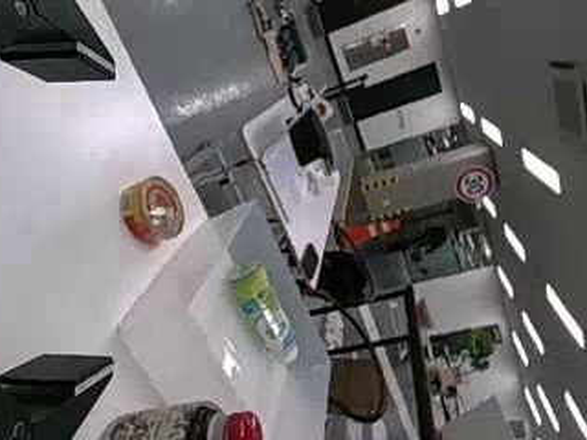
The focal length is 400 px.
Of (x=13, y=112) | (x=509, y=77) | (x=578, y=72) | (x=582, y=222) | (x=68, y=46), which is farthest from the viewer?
(x=509, y=77)

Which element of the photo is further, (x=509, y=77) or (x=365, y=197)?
(x=365, y=197)

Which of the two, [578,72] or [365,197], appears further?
[365,197]

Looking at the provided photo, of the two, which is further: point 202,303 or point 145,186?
point 202,303

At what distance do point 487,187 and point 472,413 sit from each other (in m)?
3.814

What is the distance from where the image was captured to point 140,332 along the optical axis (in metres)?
0.381

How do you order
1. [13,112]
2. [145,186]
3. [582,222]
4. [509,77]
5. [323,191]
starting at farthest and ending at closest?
[509,77] → [582,222] → [323,191] → [145,186] → [13,112]

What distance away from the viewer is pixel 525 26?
4.179 metres

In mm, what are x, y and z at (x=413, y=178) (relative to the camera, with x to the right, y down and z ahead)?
(2240, -770, 7337)

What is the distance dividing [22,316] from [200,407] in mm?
157

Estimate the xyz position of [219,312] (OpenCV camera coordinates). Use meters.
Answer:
(-0.104, 0.131, 0.564)

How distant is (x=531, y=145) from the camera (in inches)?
198.65

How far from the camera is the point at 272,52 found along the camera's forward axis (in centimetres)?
454.6

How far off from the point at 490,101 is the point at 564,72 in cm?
258.7

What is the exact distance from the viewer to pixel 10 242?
0.318 m

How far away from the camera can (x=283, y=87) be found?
4.911 metres

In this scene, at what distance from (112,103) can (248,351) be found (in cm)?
39.5

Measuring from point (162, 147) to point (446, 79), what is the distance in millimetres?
8501

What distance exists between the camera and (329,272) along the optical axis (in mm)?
1944

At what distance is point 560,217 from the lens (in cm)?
486.9

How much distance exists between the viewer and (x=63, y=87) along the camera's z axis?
1.366 ft

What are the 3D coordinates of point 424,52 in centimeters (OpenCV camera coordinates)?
(256.5, -328.6, 764.9)

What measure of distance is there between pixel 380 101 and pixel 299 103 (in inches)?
277.75
